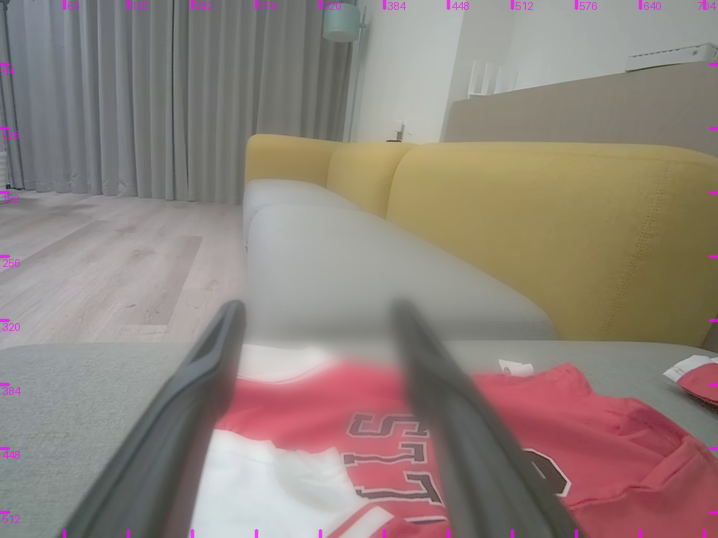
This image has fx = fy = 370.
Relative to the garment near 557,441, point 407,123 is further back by seventy-seven inches.
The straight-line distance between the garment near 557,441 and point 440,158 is forty-six inches.
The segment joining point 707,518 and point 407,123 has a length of eighty-nine inches.
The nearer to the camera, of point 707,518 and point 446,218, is point 707,518.
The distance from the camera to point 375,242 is thirty-nine inches.
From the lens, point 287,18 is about one hundred twenty-four inches away.
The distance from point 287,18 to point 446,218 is one hundred fifteen inches.
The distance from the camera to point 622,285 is twenty-eight inches.
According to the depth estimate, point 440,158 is fifty-two inches from the camera.
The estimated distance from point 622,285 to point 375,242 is twenty-one inches.
